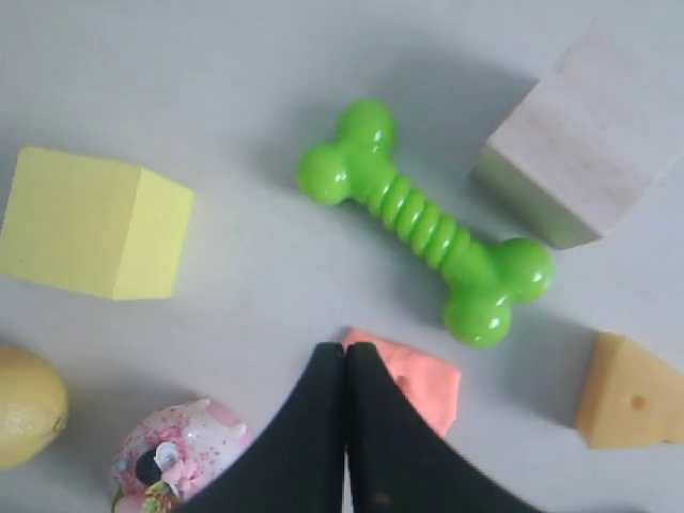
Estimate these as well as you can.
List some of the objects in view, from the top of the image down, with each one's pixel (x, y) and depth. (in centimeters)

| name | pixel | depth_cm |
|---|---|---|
| white block | [601, 128] | 21.4 |
| yellow block | [113, 230] | 23.5 |
| green toy bone | [484, 282] | 24.7 |
| orange cheese toy | [430, 384] | 26.3 |
| yellow round toy | [33, 397] | 25.7 |
| orange cheese toy | [632, 398] | 23.1 |
| pink white toy | [176, 451] | 24.3 |

